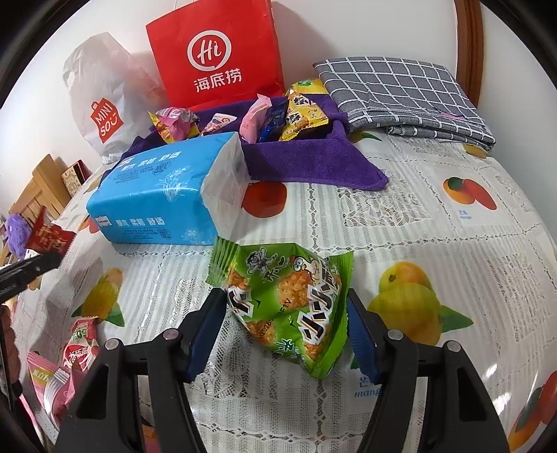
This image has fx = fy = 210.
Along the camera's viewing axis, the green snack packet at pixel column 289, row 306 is 3.9 in out.
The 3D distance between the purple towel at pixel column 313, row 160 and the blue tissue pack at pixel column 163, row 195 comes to 5.1 in.
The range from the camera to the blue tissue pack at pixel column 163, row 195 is 5.0 in.
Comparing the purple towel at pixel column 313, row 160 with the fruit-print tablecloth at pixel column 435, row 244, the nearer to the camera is the fruit-print tablecloth.
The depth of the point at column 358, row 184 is 7.2 in.
